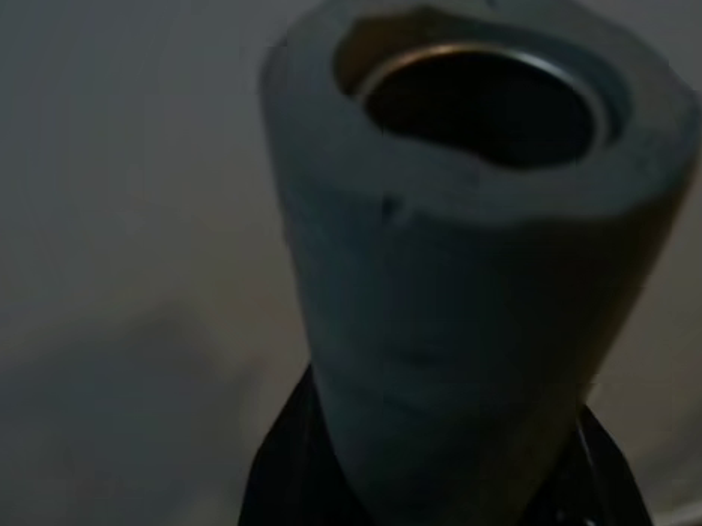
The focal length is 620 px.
Question: How far back from the lens is the spot at (x=553, y=469), in cm?
Answer: roughly 7 cm

Question: how far away is the spot at (x=574, y=516) from the camera in this shot
Answer in cm.
Answer: roughly 6 cm

Question: Would the spot at (x=501, y=501) be more than 10 cm from the camera in this shot? (yes/no)
Answer: no

Question: Give the depth of the spot at (x=469, y=510) relative to the camera. Answer in cm.
Answer: roughly 7 cm

Question: Looking at this photo, what's the depth of the spot at (x=534, y=477), in cm?
Answer: roughly 7 cm

